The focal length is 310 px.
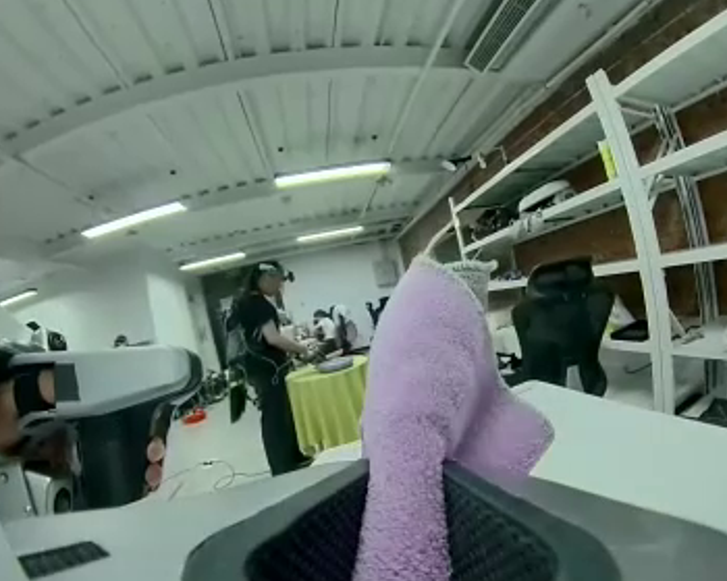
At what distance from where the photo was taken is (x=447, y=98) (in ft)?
9.729

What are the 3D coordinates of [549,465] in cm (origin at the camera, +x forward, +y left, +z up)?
(40.1, -29.1, -28.1)

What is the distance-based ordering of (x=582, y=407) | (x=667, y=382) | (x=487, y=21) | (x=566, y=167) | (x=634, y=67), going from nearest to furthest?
(x=582, y=407) → (x=667, y=382) → (x=634, y=67) → (x=487, y=21) → (x=566, y=167)

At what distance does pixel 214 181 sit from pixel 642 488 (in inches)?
180.54

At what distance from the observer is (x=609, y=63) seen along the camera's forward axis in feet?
5.346

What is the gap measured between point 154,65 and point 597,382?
3.463 metres

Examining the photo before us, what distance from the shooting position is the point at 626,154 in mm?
1183

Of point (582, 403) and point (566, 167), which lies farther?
point (566, 167)

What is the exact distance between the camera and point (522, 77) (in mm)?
2156

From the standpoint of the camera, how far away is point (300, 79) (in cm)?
212.9

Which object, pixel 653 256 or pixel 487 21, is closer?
pixel 653 256

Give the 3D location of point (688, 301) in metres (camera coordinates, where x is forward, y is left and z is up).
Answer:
(1.400, -2.087, -0.044)

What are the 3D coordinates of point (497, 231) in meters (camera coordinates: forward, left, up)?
(2.655, -1.203, 0.551)

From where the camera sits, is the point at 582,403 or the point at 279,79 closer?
the point at 582,403

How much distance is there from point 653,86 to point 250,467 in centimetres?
388.6

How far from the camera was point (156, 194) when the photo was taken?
3670 millimetres

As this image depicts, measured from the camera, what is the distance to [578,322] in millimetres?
1236

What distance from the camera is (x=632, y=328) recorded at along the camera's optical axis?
1.442 metres

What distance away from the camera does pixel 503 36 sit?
1.713 m

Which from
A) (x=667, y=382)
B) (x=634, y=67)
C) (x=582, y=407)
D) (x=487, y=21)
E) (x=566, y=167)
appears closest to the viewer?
(x=582, y=407)

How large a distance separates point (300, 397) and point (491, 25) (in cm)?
285.8

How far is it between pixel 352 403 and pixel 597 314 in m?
1.573

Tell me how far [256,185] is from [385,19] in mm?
2863
